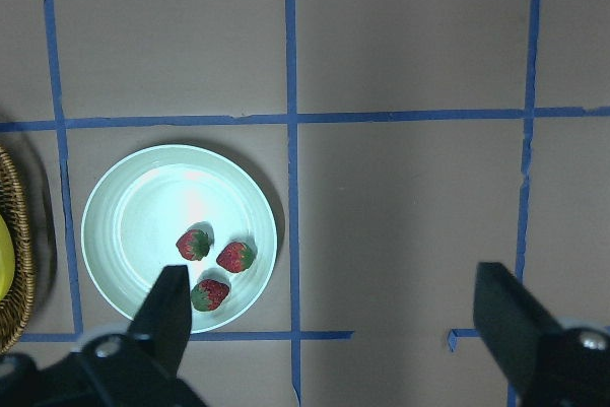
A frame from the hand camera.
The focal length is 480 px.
how far is the plate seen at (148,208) away from the gripper tips
(Unit: millimeters) Roughly is fine. Tell me briefly.
368 millimetres from the fingertips.
